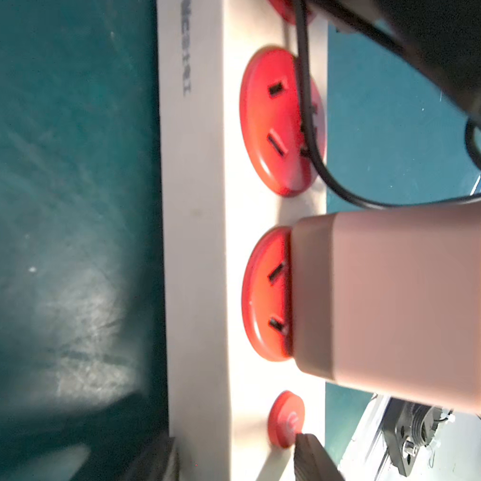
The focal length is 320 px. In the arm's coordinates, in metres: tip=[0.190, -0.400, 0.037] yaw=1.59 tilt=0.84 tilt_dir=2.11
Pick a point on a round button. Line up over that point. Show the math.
Round button: pixel (286, 418)
Spot straight below the gripper: (238, 434)
Gap right in the image ≈ 0.008 m
Gap up in the image ≈ 0.006 m
Image right, in the arm's axes = (cos(yaw), sin(yaw)) = (cos(1.59), sin(1.59)) = (-0.019, 1.000)
Image up, in the arm's axes = (-sin(yaw), cos(yaw)) = (-1.000, -0.019)
Move = gap right × image right + gap up × image up = 0.008 × (-0.019, 1.000) + 0.006 × (-1.000, -0.019) = (-0.006, 0.008) m
Goal = tip + move = (0.190, -0.400) + (-0.006, 0.008) = (0.184, -0.392) m
Distance to move = √((-0.006)² + 0.008²) = 0.010 m
Lined up before moving (within 0.02 m)? 0.010 < 0.02, so yes
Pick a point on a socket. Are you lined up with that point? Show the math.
Socket: pixel (268, 292)
Spot straight below the gripper: (238, 434)
Gap right in the image ≈ 0.001 m
Gap up in the image ≈ 0.041 m
Image right, in the arm's axes = (cos(yaw), sin(yaw)) = (cos(1.59), sin(1.59)) = (-0.019, 1.000)
Image up, in the arm's axes = (-sin(yaw), cos(yaw)) = (-1.000, -0.019)
Move = gap right × image right + gap up × image up = 0.001 × (-0.019, 1.000) + 0.041 × (-1.000, -0.019) = (-0.041, 0.000) m
Goal = tip + move = (0.190, -0.400) + (-0.041, 0.000) = (0.149, -0.400) m
Distance to move = √((-0.041)² + 0.000²) = 0.041 m
Lined up (within 0.02 m)? 0.041 ≥ 0.02, so no
